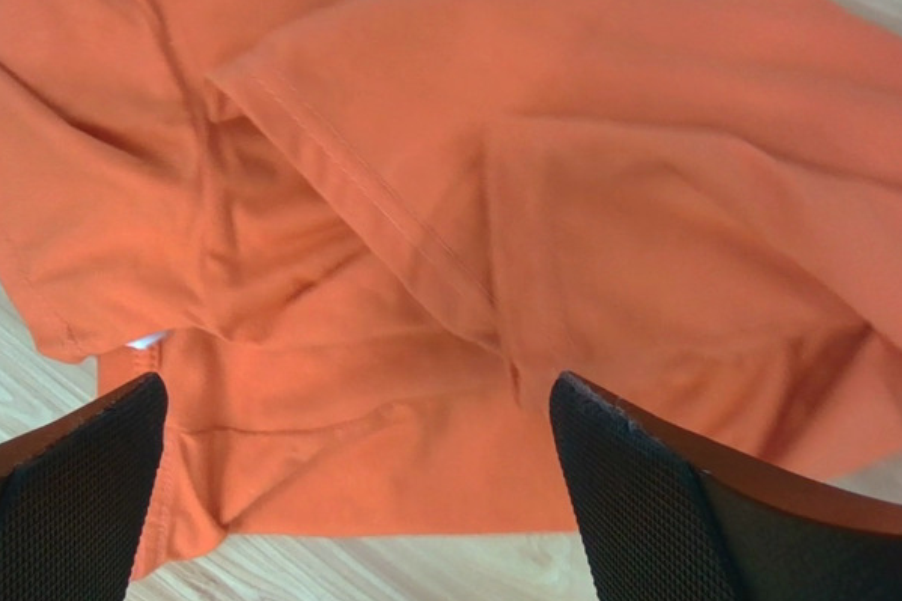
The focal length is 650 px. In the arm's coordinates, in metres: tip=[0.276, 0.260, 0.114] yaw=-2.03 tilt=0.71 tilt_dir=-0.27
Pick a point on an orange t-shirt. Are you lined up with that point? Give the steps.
Orange t-shirt: at (426, 195)
Going straight down, the gripper lands at: (401, 312)
Offset right in the picture ≈ 0.010 m
Offset up in the picture ≈ 0.040 m
Picture right, in the arm's axes = (cos(yaw), sin(yaw)) = (cos(-2.03), sin(-2.03)) = (-0.443, -0.896)
Picture up, in the arm's axes = (-sin(yaw), cos(yaw)) = (0.896, -0.443)
Move = offset right × picture right + offset up × picture up = 0.010 × (-0.443, -0.896) + 0.040 × (0.896, -0.443) = (0.031, -0.027) m
Target = tip + move = (0.276, 0.260) + (0.031, -0.027) = (0.307, 0.233) m
Length of the move = √(0.031² + (-0.027)²) = 0.041 m
Lined up (within 0.02 m)? 0.041 ≥ 0.02, so no
